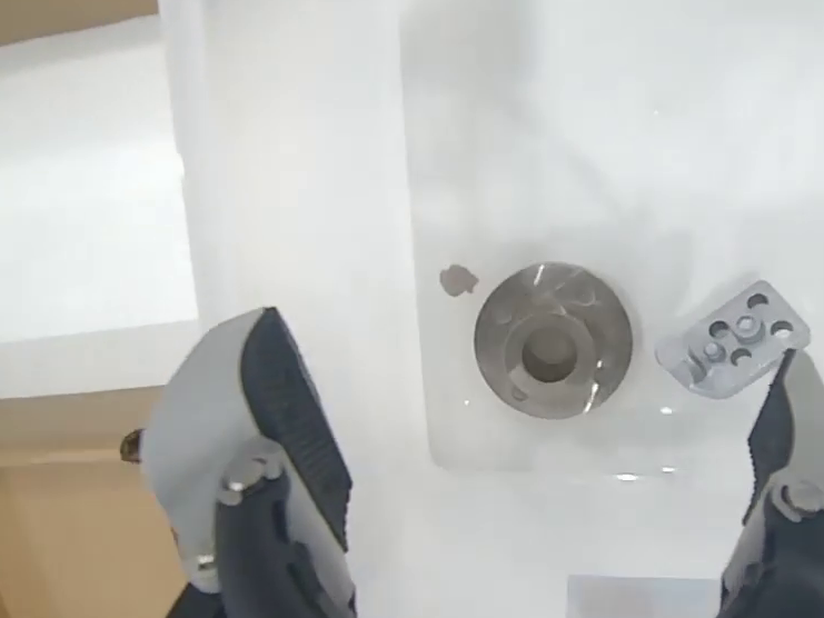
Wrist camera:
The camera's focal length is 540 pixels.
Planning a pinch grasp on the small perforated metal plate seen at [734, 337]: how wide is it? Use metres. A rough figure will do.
Somewhere near 0.03 metres.
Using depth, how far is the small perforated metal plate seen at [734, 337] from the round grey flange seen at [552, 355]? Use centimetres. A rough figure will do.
About 6 centimetres apart.
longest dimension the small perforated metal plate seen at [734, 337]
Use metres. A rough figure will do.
0.04 metres, roughly.
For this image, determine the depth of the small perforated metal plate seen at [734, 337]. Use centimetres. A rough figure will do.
18 centimetres or so.
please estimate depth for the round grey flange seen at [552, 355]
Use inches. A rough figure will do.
7 inches.
